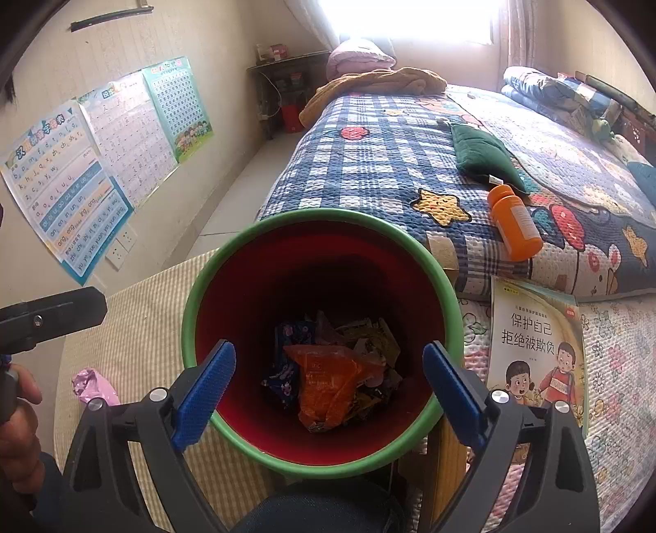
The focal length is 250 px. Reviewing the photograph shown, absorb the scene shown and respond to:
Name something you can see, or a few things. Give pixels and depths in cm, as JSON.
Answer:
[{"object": "orange snack bag", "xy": [328, 381], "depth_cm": 27.0}, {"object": "bed", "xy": [369, 172], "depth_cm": 42.7}, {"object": "dark blue wrapper", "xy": [283, 377], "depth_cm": 29.3}, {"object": "bin", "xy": [445, 287], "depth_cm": 18.1}, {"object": "dark green cushion", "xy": [484, 158], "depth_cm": 40.0}, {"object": "orange bottle", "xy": [515, 224], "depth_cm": 27.9}]

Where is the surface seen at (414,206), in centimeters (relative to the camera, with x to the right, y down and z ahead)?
(13.3, -10.9, 36.4)

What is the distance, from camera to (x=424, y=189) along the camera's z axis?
0.386 meters

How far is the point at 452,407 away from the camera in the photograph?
0.076m

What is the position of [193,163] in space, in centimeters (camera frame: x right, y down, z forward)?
(-74.9, -62.7, 115.2)

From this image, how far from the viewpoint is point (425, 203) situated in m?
0.363

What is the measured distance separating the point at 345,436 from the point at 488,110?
126.3 centimetres

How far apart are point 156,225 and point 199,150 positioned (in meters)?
0.543

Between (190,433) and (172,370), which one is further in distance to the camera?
(172,370)

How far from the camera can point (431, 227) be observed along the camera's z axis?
1.086 feet

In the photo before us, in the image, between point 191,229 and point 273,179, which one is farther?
point 273,179

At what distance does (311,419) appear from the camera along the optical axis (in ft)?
0.860

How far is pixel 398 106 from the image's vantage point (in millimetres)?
775

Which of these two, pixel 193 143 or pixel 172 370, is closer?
pixel 172 370

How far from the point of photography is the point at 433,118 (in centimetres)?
68.4

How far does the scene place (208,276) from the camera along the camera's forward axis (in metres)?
0.230

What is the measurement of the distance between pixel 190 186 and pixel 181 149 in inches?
8.50

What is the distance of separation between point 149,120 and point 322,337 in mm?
1219
